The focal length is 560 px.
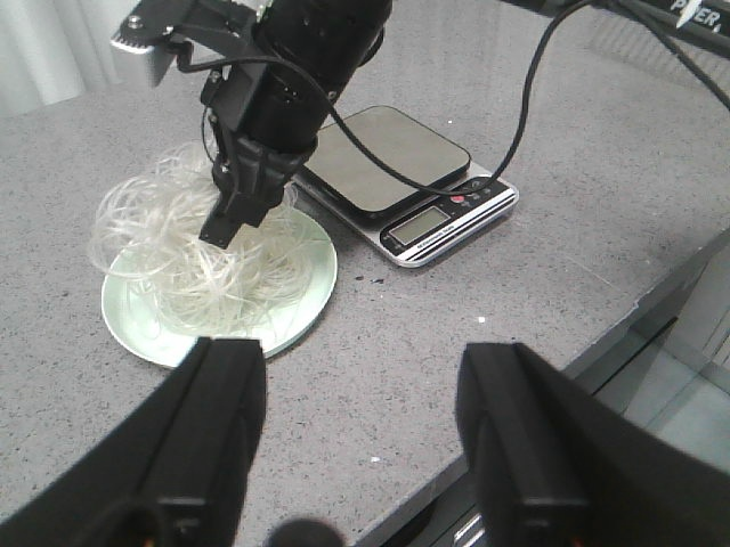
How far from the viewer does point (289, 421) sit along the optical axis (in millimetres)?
369

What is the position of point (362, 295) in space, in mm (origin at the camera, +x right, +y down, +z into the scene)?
(-3, 38, 447)

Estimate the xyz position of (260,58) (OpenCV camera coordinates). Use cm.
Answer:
(-5.7, -10.2, 30.2)

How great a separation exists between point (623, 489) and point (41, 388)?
42.2 cm

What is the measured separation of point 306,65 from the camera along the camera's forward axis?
30.7cm

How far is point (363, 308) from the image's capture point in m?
0.437

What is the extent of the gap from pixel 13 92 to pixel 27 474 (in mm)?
527

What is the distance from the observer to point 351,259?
477mm

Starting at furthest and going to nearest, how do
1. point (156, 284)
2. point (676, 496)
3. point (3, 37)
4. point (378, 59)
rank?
point (378, 59)
point (3, 37)
point (156, 284)
point (676, 496)

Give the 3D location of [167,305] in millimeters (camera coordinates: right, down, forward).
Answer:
(-139, 40, 391)

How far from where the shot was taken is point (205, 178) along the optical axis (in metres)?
0.408

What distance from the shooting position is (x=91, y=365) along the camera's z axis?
40.7 cm

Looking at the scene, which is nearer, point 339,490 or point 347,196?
point 339,490

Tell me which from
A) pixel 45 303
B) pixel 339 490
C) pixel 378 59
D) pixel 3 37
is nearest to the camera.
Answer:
pixel 339 490

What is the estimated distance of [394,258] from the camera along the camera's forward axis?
1.473 feet

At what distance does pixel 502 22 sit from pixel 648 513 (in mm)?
886

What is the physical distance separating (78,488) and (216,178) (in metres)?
0.307

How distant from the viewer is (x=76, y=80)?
0.718 meters

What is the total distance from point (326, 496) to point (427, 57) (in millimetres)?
607

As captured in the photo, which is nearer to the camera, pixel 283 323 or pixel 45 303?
pixel 283 323

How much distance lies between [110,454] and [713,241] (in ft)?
1.743

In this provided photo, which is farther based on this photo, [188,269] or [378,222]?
[378,222]

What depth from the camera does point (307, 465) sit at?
347 millimetres
